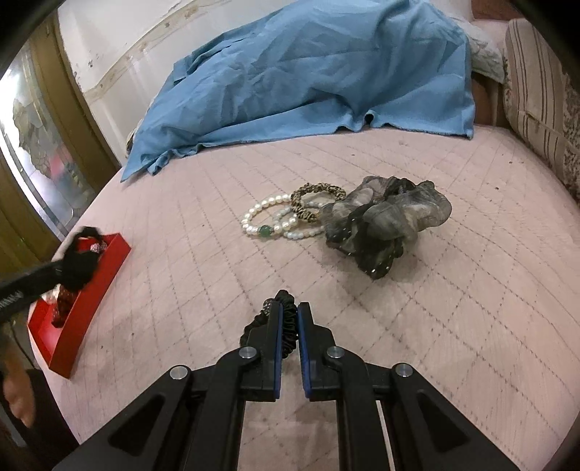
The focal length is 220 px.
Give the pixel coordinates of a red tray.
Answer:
(83, 308)

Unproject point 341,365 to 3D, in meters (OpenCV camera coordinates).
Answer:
(0.018, 0.039, 0.066)

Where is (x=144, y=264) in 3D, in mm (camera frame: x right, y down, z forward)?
(-189, 19, 253)

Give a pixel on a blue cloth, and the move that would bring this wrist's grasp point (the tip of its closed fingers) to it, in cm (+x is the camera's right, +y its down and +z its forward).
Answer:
(308, 73), offset (4.3, -38.7, 20.7)

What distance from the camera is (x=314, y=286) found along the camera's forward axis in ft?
0.572

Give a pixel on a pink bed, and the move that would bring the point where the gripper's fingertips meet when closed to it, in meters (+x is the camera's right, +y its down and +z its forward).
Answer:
(471,308), offset (0.135, 0.007, -0.012)

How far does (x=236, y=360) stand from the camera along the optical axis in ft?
0.226

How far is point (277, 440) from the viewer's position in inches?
3.97

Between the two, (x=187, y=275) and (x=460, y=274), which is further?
(x=187, y=275)

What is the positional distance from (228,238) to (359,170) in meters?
0.184

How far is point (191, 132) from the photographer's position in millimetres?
490

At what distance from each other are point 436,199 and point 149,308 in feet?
0.906

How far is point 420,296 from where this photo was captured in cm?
14.1

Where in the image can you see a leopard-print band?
(315, 194)

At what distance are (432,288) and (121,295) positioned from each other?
0.335 metres

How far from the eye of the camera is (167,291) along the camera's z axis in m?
0.211

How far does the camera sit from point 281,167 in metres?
0.317

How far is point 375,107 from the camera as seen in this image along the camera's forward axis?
1.208 feet

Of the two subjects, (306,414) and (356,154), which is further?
(356,154)

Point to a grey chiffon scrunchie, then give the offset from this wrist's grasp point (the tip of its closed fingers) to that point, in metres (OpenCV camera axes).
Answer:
(384, 225), offset (0.057, -0.051, -0.007)

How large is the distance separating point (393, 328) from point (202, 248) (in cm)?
20.7

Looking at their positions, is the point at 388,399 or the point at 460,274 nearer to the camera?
the point at 388,399
